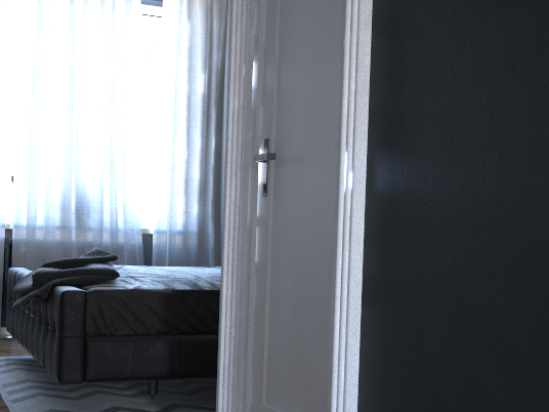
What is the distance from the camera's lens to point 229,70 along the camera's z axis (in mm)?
3407

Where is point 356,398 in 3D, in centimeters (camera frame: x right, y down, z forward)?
(23, 53, 249)

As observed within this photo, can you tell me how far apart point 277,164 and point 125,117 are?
386cm

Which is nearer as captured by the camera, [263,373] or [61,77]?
[263,373]

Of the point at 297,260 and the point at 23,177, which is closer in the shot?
the point at 297,260

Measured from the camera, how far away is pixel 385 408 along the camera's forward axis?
2.34 meters

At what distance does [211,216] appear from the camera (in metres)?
7.16

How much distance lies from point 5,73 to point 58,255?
52.8 inches

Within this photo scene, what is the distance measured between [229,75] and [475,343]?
1739 mm

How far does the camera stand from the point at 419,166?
88.3 inches

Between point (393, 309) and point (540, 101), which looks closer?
point (540, 101)

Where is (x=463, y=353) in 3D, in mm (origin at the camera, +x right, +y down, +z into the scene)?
(428, 333, 2023)

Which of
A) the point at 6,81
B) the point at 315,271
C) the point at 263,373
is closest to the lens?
the point at 315,271

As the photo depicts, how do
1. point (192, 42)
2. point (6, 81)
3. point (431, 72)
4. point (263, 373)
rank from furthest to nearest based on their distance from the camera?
point (192, 42) → point (6, 81) → point (263, 373) → point (431, 72)

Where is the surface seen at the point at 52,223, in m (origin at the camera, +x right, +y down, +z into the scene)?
(-1.59, 0.13, 6.67)

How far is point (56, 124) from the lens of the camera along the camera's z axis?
6.70 m

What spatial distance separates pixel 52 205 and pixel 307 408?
422 cm

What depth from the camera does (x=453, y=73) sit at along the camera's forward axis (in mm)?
2123

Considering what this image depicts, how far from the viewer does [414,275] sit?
7.34 feet

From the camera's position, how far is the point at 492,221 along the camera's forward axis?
6.39 feet

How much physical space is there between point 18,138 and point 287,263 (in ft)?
13.3

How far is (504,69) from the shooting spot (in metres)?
1.94

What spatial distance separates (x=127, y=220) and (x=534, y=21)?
5.27 meters
